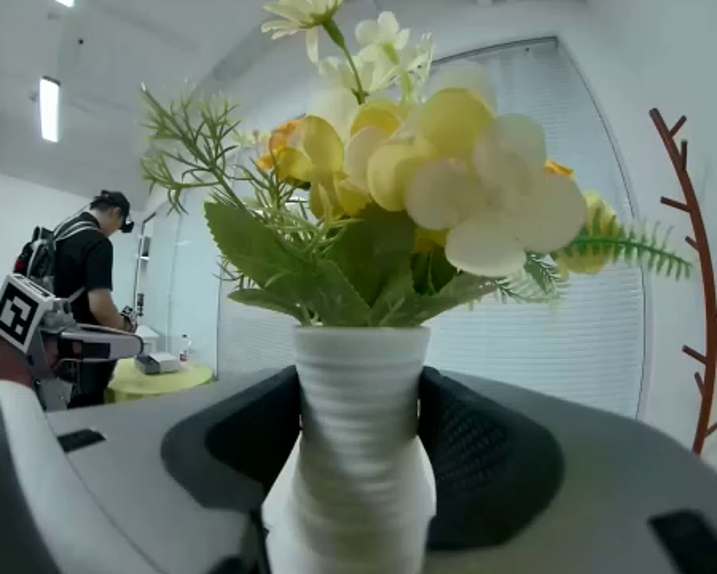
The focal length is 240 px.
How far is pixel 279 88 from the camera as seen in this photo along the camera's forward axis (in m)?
1.244

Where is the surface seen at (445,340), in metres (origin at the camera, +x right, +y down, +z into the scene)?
(0.292, 0.187, 0.796)

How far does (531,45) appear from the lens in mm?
557

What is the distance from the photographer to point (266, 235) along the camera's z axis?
0.084 meters

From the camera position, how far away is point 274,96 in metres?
1.262

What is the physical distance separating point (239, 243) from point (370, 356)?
6.3 cm

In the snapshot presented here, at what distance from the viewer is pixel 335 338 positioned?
0.080 m

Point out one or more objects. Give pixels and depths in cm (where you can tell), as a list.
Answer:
- vase [357, 477]
- flowers [395, 182]: 6.7 cm

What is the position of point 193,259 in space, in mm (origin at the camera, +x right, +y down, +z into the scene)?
(-1274, -179, 1652)

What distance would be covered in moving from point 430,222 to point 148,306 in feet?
10.174

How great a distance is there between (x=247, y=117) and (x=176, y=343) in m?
1.891

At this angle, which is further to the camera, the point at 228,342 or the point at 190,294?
the point at 190,294

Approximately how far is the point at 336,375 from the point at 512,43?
1.327 meters

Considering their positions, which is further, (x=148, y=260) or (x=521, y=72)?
(x=148, y=260)

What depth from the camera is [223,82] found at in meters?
1.511

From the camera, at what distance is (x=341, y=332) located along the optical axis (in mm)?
79

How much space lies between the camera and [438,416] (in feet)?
0.264

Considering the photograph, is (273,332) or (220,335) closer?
(273,332)
